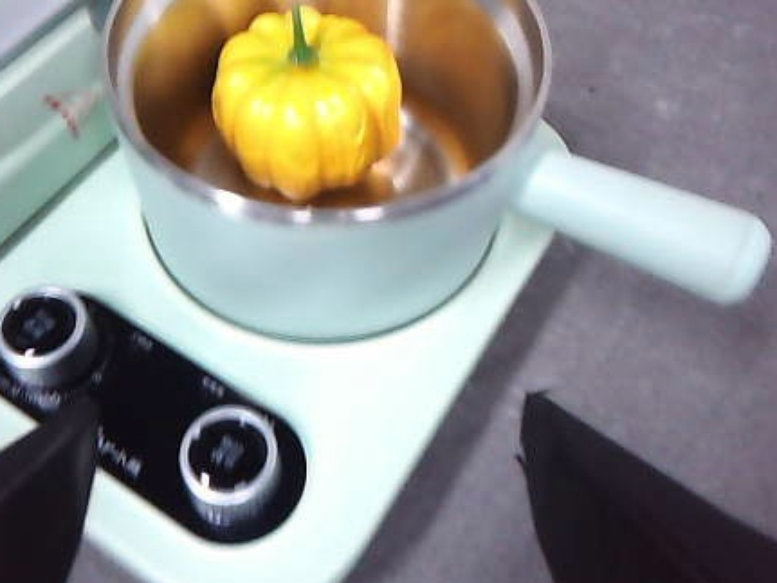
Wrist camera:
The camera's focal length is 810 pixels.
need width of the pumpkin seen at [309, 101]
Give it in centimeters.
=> 7.8 cm
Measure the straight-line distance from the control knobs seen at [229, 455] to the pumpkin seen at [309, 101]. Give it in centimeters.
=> 13.6 cm
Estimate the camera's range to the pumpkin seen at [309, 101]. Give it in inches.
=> 12.4 in
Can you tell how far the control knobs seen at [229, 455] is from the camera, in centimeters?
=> 26.8 cm
